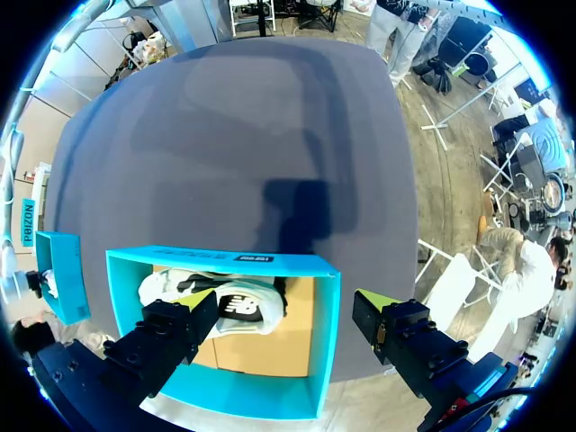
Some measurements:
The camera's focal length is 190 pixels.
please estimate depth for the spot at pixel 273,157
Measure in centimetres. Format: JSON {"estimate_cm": 36.3}
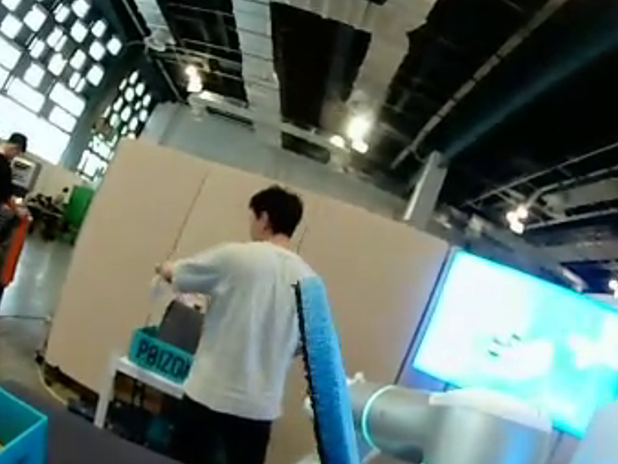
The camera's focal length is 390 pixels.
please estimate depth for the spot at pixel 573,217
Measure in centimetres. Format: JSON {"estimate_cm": 556.8}
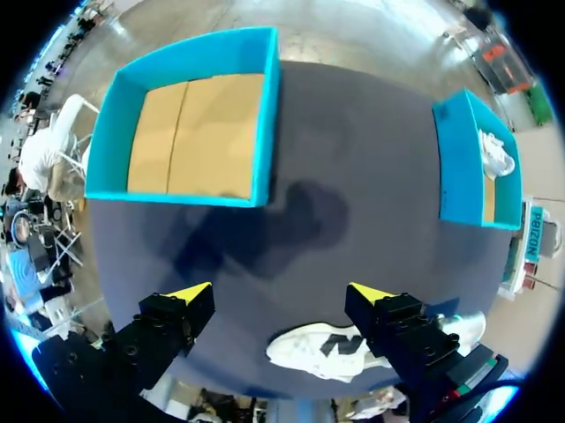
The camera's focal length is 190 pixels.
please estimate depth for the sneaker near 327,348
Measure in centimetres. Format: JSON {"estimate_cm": 30.2}
